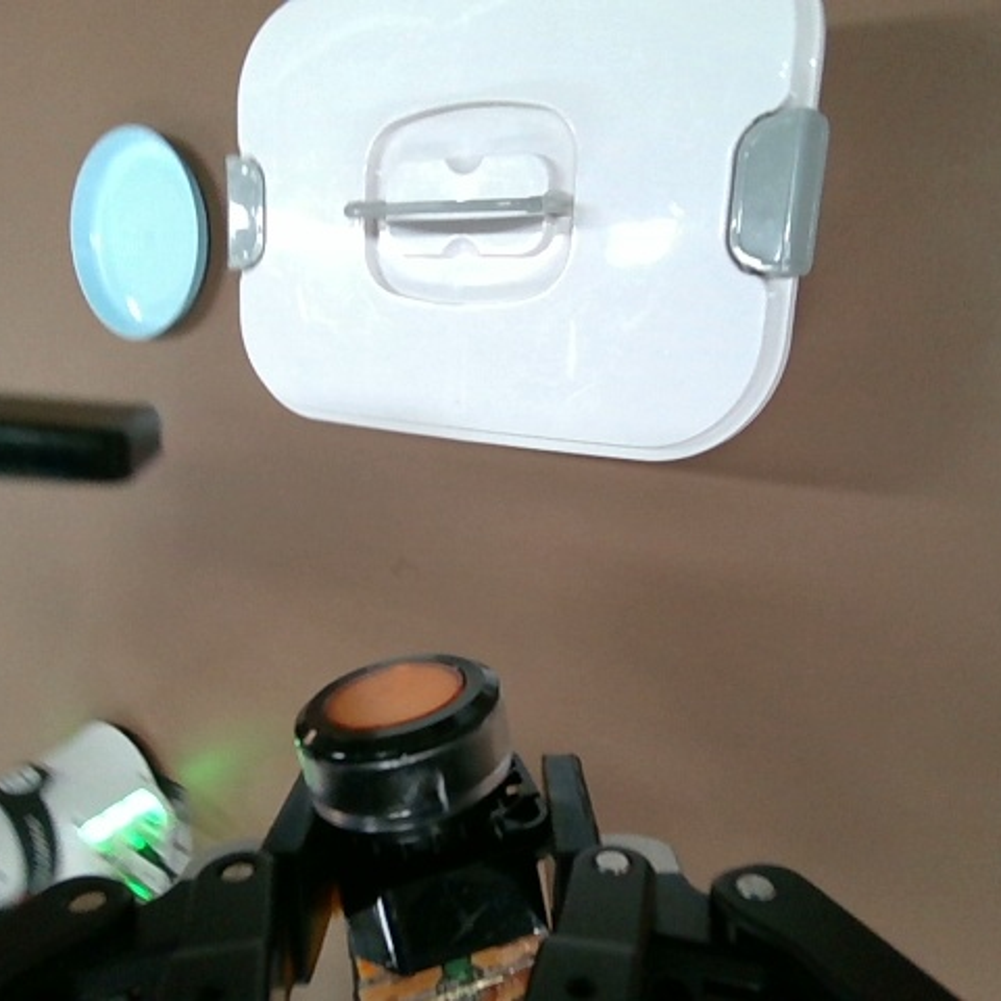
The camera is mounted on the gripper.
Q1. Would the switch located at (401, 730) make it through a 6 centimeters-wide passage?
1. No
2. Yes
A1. 2

